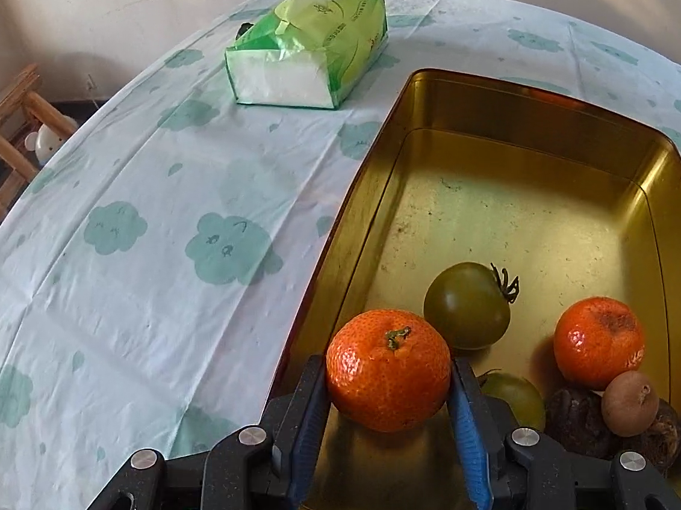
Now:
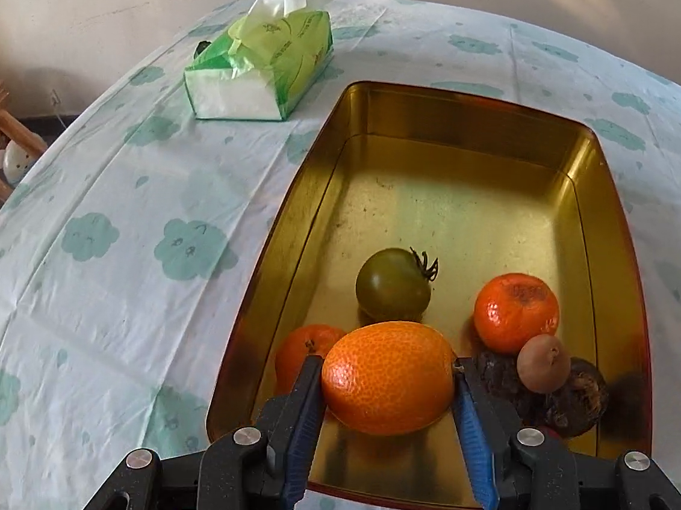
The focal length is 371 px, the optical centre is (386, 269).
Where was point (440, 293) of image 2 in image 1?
[517, 316]
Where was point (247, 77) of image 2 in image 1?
[297, 60]
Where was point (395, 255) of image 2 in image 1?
[472, 271]
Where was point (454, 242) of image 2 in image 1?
[528, 256]
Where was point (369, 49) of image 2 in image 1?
[425, 38]
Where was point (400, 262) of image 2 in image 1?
[477, 279]
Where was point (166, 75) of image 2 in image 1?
[205, 58]
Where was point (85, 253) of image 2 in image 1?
[109, 246]
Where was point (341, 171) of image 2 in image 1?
[400, 168]
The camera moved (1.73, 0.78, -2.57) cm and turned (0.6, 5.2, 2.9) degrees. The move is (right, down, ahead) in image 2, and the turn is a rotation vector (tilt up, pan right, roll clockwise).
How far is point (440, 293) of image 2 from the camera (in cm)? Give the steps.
Same point in image 1: (517, 316)
Lens distortion: small
With the camera's turn undone = (517, 316) rotated by (-0.6, -5.2, -2.9) degrees = (483, 313)
Shift in x = 483 - 440 = 43 px
Pixels from centre = 483 - 386 = 97 px
Depth = (focal length · move right - pixels from centre · move ahead) / shift = (371 · 1.73 - 97 · (-2.57)) / 43 = (641.83 - (-249.29)) / 43 = 891.12 / 43 = 20.7 cm
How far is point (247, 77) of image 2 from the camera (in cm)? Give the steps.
Same point in image 1: (297, 60)
Lens distortion: too large to triangulate
Estimated depth ≈ 24.9 cm
